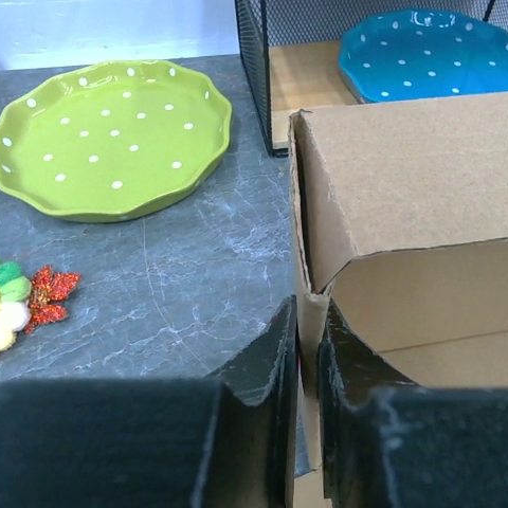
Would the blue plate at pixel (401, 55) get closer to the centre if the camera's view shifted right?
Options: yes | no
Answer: yes
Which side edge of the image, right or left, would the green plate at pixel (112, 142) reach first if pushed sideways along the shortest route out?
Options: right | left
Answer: left
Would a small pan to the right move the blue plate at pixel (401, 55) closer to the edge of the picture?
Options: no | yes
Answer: no
